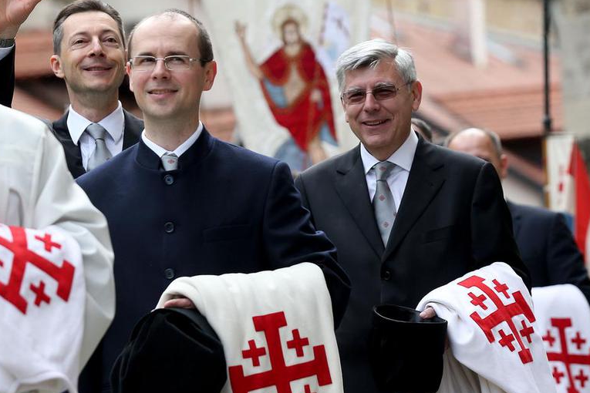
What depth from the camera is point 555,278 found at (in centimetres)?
714

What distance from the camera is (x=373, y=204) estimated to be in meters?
5.40

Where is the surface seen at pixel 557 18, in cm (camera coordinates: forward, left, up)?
(1448, -250, 170)

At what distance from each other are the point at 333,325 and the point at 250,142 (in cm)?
500

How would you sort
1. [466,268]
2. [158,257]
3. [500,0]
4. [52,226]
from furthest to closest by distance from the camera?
[500,0]
[466,268]
[158,257]
[52,226]

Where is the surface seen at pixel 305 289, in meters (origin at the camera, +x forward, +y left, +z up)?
(4.27, -0.03, -0.26)

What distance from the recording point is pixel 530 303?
514 centimetres

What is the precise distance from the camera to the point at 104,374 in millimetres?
4534

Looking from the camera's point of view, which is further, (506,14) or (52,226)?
(506,14)

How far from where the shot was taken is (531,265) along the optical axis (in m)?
7.15

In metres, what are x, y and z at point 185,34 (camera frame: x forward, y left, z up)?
(4.55, 0.33, 0.49)

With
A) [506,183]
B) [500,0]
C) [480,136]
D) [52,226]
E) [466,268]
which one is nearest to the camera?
[52,226]

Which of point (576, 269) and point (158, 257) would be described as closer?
point (158, 257)

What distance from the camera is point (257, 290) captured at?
420cm

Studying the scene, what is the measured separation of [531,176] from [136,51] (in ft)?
59.4

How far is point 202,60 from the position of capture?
4.58 metres

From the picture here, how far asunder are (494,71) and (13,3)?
24406 mm

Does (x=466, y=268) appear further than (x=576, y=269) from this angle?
No

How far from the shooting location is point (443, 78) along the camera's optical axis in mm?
26722

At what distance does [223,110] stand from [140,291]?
16.6m

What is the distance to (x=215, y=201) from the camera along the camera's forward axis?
14.7 feet

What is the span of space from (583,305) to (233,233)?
2947mm

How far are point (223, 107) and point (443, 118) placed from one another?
12.6 feet
